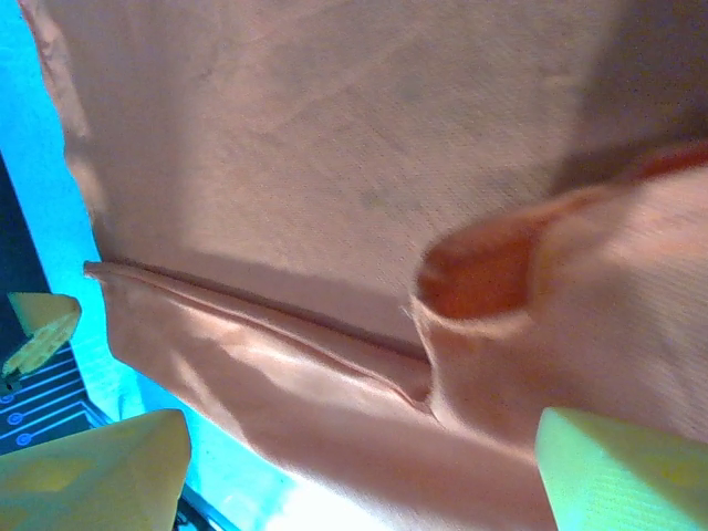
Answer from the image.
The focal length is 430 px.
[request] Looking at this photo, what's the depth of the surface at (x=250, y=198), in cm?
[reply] 20.8 cm.
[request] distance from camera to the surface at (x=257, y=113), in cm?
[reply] 18.7 cm.
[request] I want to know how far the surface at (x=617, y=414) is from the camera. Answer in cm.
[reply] 11.9 cm.
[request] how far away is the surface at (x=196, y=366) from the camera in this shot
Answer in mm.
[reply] 299 mm.
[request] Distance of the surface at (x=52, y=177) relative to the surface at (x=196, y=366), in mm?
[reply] 298 mm.
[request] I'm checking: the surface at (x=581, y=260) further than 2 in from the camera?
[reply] Yes.
